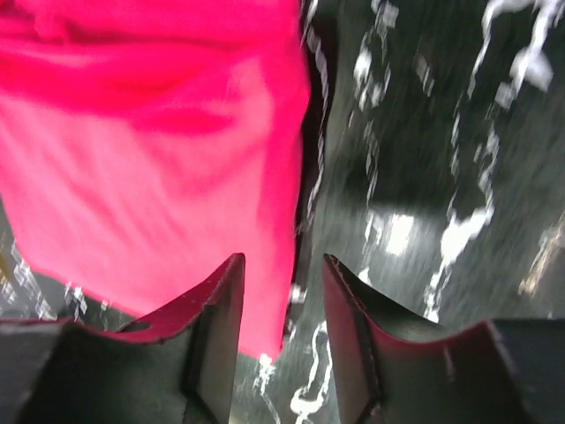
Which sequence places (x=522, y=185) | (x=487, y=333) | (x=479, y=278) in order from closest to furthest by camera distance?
(x=487, y=333), (x=522, y=185), (x=479, y=278)

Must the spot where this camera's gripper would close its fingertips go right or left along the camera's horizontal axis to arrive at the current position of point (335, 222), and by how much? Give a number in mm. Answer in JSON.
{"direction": "right", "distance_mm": 26}

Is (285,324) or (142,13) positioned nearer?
(142,13)

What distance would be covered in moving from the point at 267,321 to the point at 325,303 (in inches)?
3.00

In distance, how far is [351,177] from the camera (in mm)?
160

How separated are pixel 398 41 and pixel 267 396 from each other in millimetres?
260

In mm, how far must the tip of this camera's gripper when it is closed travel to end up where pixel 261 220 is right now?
26

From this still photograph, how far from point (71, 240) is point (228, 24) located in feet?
0.607

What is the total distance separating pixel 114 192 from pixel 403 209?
0.160 metres

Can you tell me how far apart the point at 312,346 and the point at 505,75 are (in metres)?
0.181

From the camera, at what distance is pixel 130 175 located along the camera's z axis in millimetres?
189

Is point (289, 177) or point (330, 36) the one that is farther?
point (289, 177)

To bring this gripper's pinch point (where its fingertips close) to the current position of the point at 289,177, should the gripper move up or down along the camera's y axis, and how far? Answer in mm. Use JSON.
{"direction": "up", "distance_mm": 37}

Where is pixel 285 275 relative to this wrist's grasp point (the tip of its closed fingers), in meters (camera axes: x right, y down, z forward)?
(0.001, 0.012, 0.036)

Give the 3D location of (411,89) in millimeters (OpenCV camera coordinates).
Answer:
(49, -49, 134)

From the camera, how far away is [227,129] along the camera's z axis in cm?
15.3

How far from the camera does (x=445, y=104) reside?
0.132m

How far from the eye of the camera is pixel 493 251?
0.493ft

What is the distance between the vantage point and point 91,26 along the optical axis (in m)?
0.153

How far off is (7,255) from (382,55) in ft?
1.247

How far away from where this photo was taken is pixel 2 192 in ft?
0.798

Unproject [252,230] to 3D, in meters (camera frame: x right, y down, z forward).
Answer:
(-0.017, 0.007, 0.171)

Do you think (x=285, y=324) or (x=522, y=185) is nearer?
(x=522, y=185)

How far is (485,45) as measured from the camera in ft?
0.389

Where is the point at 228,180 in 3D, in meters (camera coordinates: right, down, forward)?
(-0.028, -0.017, 0.166)

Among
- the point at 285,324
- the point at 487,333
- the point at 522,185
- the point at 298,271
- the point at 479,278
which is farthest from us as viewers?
the point at 285,324

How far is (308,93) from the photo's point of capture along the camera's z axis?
13.9 cm
